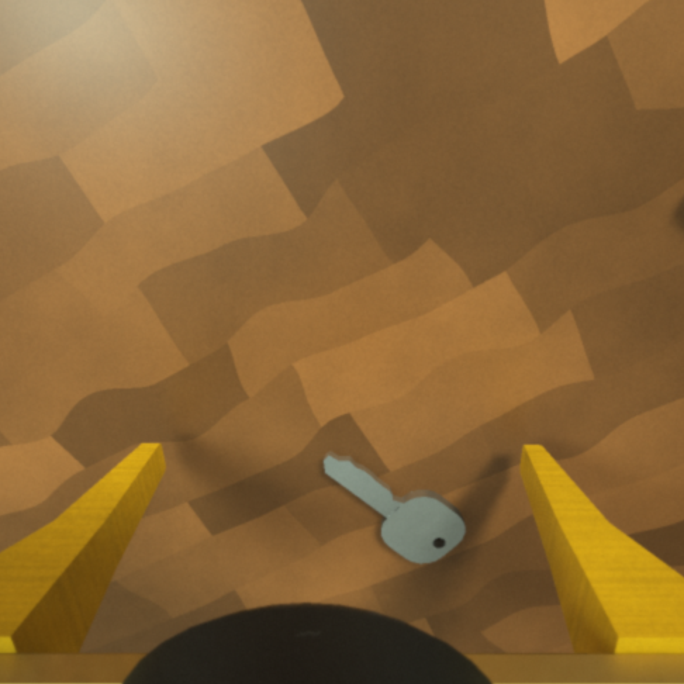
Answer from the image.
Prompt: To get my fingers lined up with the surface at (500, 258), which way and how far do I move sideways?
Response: Right by 4 centimetres.

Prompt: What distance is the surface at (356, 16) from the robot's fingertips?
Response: Approximately 10 centimetres.

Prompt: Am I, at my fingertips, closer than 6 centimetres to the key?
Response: Yes.

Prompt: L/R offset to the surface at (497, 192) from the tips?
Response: Right by 4 centimetres.

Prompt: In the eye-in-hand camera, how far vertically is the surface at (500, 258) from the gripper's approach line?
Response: Up by 5 centimetres.

